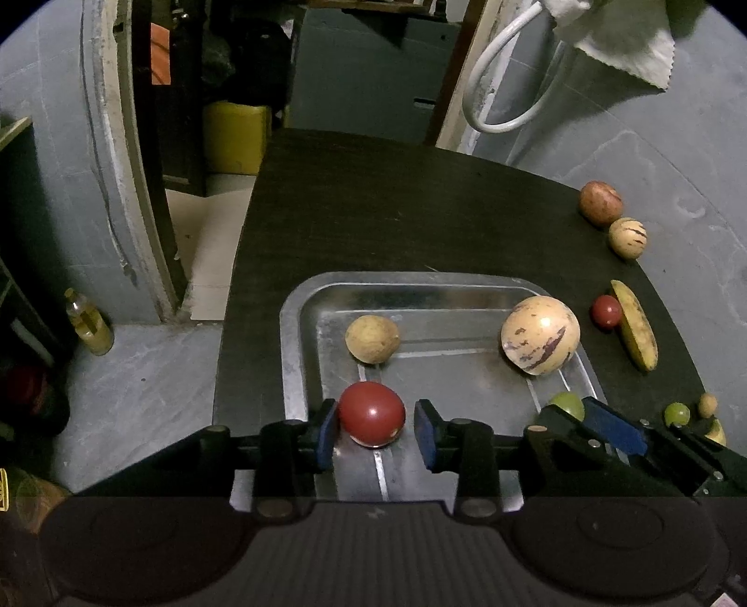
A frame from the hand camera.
With a depth crop keeping only points farther than some threshold, which of the striped pale fruit near (540, 334) or the small brown fruit near (600, 203) could be kept while the other is removed?
the small brown fruit
The small brown fruit near (600, 203) would end up on which side, right or left, if the picture were turned through 360°?
right
If paper is unrolled rightward across the image from beyond both, which of the striped pale fruit near (540, 334) or the red tomato near (372, 413) vanishes under it first?
the red tomato
Would the left-right distance between the small brown fruit near (600, 203) and the red tomato near (372, 413) start shrinking if the small brown fruit near (600, 203) rolled toward the right of the picture?
no
If the striped pale fruit near (540, 334) were pushed directly away from the centre of the photo, which way would it move in the image, right or left?
right
